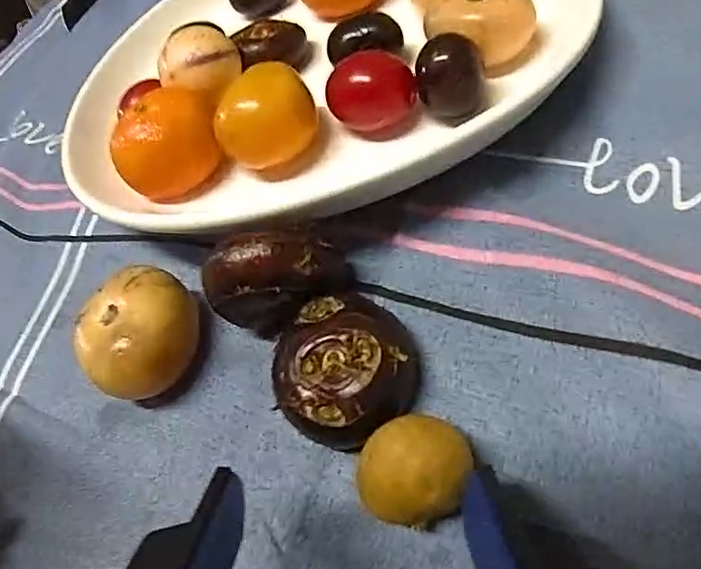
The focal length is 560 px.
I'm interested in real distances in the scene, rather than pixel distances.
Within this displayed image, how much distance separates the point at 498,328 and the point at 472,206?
0.05 meters

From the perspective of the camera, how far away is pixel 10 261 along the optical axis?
26.2cm

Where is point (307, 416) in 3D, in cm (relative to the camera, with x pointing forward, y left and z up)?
(14.2, 1.1, -3.4)

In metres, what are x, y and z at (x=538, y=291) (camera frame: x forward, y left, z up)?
(0.153, -0.054, -0.001)

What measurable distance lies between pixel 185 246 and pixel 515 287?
0.13 meters

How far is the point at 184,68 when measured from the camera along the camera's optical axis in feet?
0.71

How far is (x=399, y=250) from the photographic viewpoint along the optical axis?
0.589 feet

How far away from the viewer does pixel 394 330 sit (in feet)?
0.49

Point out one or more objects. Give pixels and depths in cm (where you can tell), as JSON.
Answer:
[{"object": "tan round fruit", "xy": [138, 331], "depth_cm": 16.5}, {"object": "white oval plate", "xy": [325, 199], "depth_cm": 15.7}, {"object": "thin black cable", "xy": [679, 358]}]

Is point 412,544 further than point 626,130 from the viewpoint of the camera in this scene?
No

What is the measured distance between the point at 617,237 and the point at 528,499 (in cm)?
8.4

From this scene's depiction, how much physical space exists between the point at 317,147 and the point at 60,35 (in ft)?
1.30

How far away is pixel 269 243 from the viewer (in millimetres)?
154

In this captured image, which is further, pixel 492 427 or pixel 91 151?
pixel 91 151

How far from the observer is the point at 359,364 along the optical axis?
14.2 centimetres

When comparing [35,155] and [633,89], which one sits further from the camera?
[35,155]

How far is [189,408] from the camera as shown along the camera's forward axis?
0.18 meters

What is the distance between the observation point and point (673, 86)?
0.587ft
